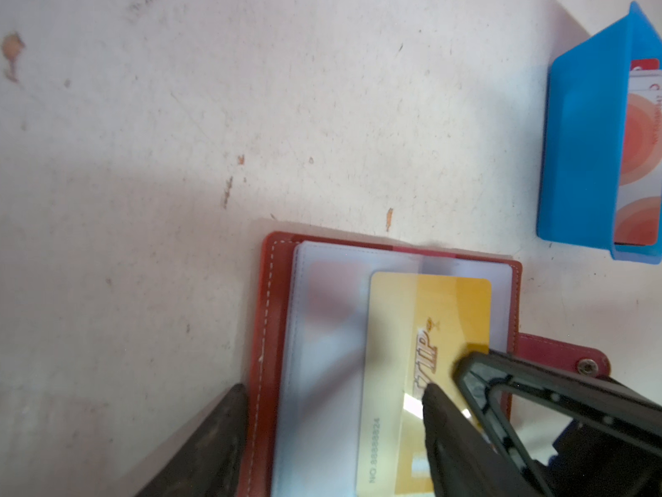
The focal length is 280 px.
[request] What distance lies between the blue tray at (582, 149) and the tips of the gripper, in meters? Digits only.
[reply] 0.190
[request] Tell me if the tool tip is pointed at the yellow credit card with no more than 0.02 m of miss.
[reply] no
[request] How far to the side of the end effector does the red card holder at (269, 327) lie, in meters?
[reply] 0.022 left
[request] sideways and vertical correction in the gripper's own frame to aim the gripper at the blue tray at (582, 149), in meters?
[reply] 0.146 right / 0.061 up
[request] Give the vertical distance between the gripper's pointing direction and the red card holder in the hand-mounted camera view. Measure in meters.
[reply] 0.020 up
